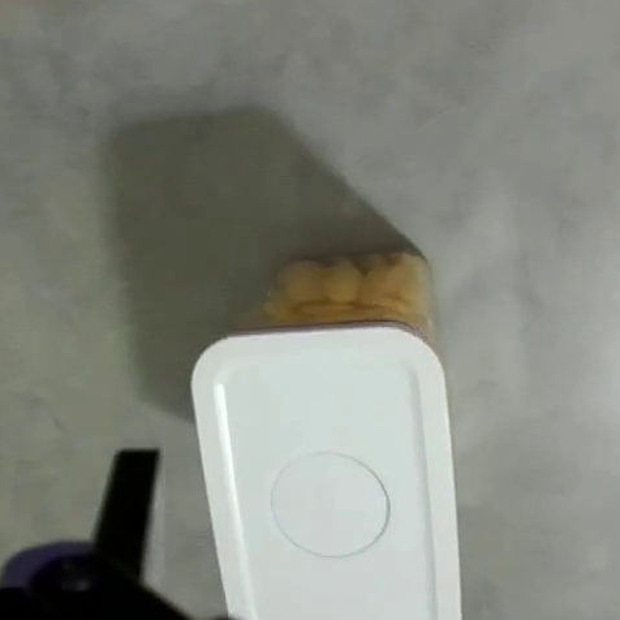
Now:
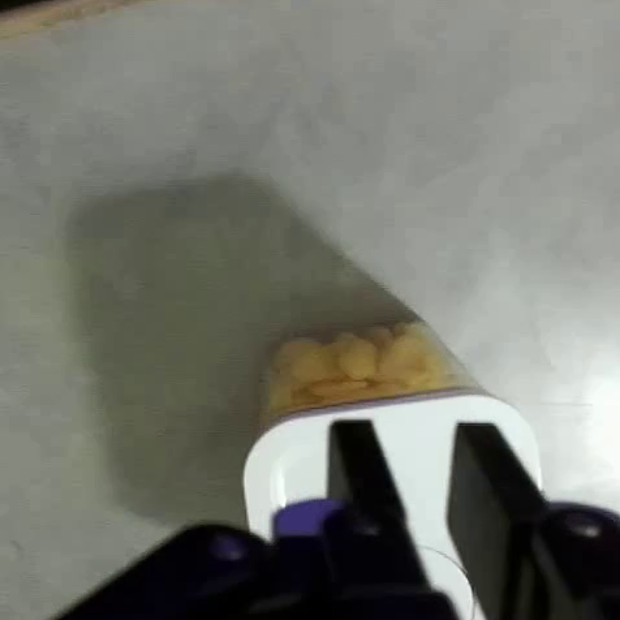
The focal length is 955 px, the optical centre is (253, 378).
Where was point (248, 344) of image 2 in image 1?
[258, 262]
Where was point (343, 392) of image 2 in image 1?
[328, 312]
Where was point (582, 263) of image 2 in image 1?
[574, 205]
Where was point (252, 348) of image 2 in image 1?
[262, 266]
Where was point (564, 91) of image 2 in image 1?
[565, 37]
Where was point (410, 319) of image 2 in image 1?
[404, 248]
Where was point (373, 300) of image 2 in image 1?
[373, 228]
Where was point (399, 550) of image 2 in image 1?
on the gripper
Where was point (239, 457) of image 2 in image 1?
hidden
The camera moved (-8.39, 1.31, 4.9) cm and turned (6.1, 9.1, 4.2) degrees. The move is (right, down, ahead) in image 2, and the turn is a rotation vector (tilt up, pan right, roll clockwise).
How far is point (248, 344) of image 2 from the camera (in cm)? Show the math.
In image 1: (258, 262)
Lens distortion: small
Corrected for the turn = (258, 262) rotated by (-6.1, -9.1, -4.2) degrees = (101, 369)
Disparity in x = 101 - 248 = -147 px
Pixels from centre = 101 - 253 = -152 px
Depth = (focal length * move right - pixels from centre * move ahead) / disparity = (955 * (-8.39) - (-152) * 4.9) / (-147) = (-8012.45 - (-744.8)) / (-147) = -7267.65 / (-147) = 49.4 cm
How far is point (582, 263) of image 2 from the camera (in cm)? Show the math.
In image 1: (574, 205)
Lens distortion: small
Corrected for the turn = (574, 205) rotated by (-6.1, -9.1, -4.2) degrees = (400, 297)
Disparity in x = 400 - 582 = -182 px
Pixels from centre = 400 - 253 = 147 px
Depth = (focal length * move right - pixels from centre * move ahead) / disparity = (955 * (-8.39) - 147 * 4.9) / (-182) = (-8012.45 - 720.3) / (-182) = -8732.75 / (-182) = 48.0 cm
